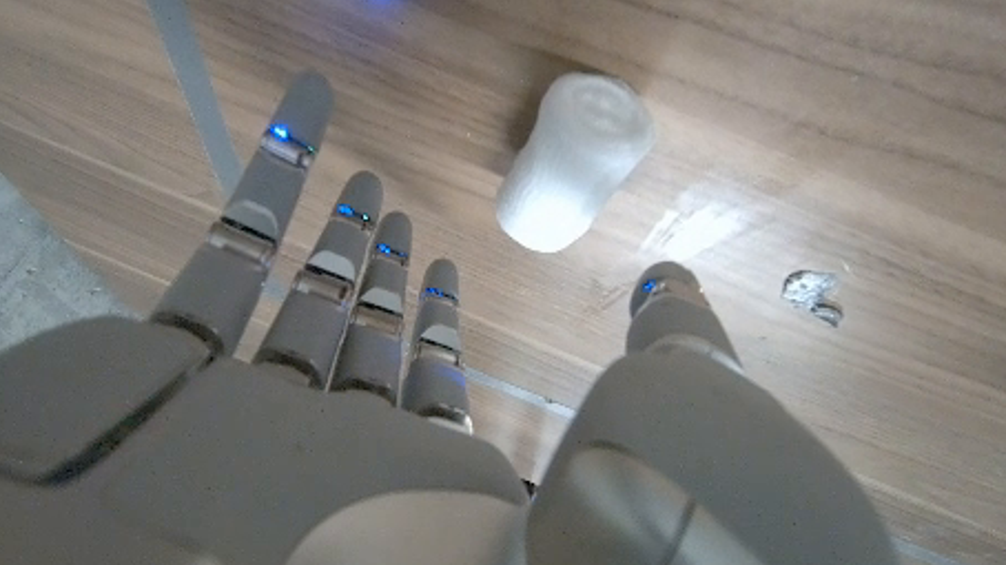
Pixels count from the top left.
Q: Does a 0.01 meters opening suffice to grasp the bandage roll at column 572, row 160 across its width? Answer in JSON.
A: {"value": false}
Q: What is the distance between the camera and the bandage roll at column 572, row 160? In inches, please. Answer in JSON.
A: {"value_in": 5}
